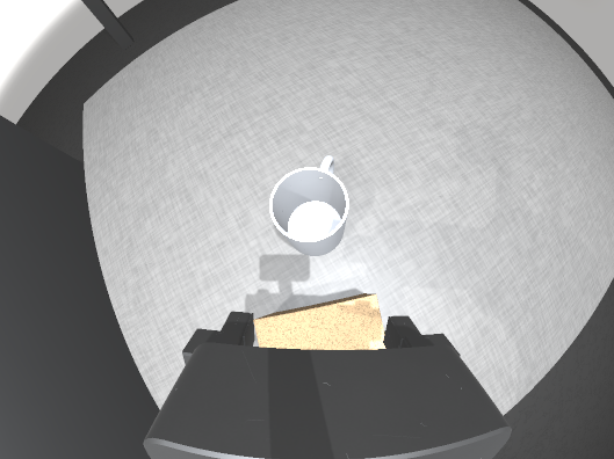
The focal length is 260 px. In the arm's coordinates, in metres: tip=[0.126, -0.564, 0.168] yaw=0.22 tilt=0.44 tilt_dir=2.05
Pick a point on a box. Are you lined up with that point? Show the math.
Box: pixel (325, 326)
Going straight down, the gripper lands at: (324, 315)
Error right in the picture ≈ 0.002 m
Error up in the picture ≈ -0.011 m
Picture right, in the arm's axes = (cos(yaw), sin(yaw)) = (cos(0.22), sin(0.22)) = (0.976, 0.218)
Picture up, in the arm's axes = (-sin(yaw), cos(yaw)) = (-0.218, 0.976)
Move = error right · picture right + error up · picture up = 0.002 · (0.976, 0.218) + (-0.011) · (-0.218, 0.976) = (0.004, -0.010) m
Target = tip + move = (0.126, -0.564) + (0.004, -0.010) = (0.130, -0.574) m
Distance to move = √(0.004² + (-0.010)²) = 0.011 m
Lined up (within 0.02 m)? 0.011 < 0.02, so yes
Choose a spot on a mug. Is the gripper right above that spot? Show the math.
Mug: pixel (311, 209)
Going straight down, the gripper lands at: (324, 315)
Error right in the picture ≈ -0.024 m
Error up in the picture ≈ 0.132 m
Picture right, in the arm's axes = (cos(yaw), sin(yaw)) = (cos(0.22), sin(0.22)) = (0.976, 0.218)
Picture up, in the arm's axes = (-sin(yaw), cos(yaw)) = (-0.218, 0.976)
Move = error right · picture right + error up · picture up = -0.024 · (0.976, 0.218) + 0.132 · (-0.218, 0.976) = (-0.052, 0.124) m
Target = tip + move = (0.126, -0.564) + (-0.052, 0.124) = (0.074, -0.440) m
Distance to move = √((-0.052)² + 0.124²) = 0.134 m
Lined up (within 0.02 m)? 0.134 ≥ 0.02, so no
